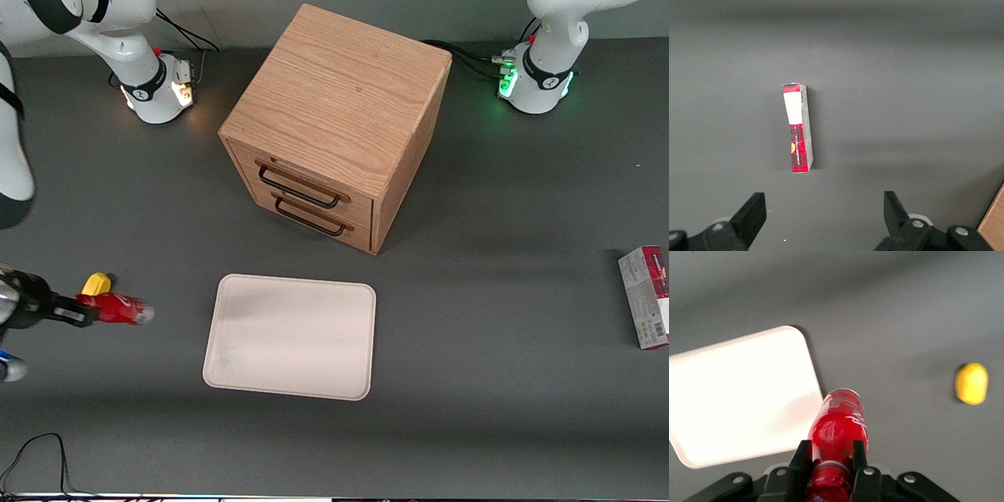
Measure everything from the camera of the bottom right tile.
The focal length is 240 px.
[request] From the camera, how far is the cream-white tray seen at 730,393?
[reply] 51.7cm
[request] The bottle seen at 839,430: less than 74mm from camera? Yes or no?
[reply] No
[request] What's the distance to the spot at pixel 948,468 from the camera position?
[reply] 53.4cm
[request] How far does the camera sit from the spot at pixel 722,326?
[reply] 47.6cm
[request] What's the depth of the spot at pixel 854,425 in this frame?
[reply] 18.2cm
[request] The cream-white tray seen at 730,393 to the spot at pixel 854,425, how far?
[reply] 41.4cm
